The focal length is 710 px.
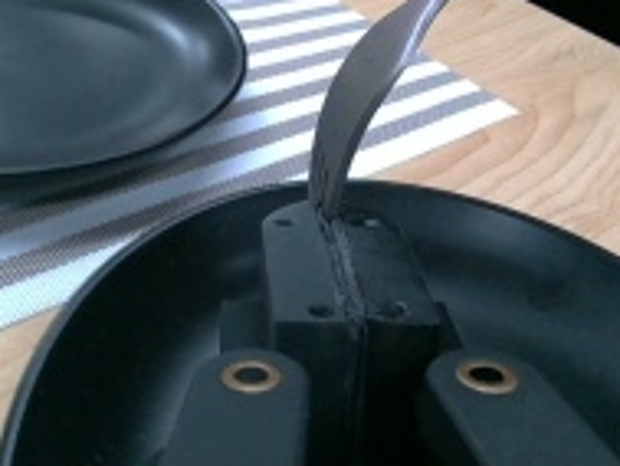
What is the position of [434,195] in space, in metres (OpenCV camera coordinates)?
(0.041, -0.013, 0.239)

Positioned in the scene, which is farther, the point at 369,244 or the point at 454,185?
the point at 454,185

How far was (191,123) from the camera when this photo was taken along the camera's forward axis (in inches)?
10.12

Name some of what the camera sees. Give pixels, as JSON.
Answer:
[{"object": "silver fork", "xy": [405, 34]}]

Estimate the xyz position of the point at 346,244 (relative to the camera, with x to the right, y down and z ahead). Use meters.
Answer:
(0.005, 0.002, 0.108)

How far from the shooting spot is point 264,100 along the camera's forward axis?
0.338 metres

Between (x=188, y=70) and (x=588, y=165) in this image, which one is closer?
(x=188, y=70)

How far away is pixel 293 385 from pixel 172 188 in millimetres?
209

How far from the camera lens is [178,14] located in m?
0.345

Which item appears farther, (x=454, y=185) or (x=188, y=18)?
(x=188, y=18)

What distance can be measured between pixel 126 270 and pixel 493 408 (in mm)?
131

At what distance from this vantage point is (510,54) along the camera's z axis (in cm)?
44.9

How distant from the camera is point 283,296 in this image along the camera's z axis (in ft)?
0.291

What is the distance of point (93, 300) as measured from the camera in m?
0.171

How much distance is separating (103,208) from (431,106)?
19.0 cm

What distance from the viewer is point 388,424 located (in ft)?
0.276

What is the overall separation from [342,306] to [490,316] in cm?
15.3

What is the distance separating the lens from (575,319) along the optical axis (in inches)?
9.00
